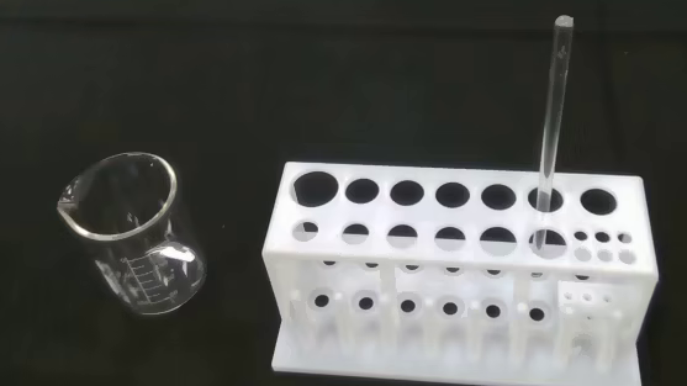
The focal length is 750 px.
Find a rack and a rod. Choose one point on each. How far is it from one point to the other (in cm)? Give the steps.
Rack: at (459, 281), depth ≈ 51.6 cm
Rod: at (550, 115), depth ≈ 38.0 cm
Gap in the image plane ≈ 12.2 cm
Depth gap = 51.6 - 38.0 = 13.6 cm
Total distance = sqrt(gap in the image plane^2 + depth gap^2) = sqrt(12.2^2 + 13.6^2) = 18.3 cm
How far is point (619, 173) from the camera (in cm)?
58.7
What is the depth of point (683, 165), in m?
0.589
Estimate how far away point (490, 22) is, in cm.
72.2
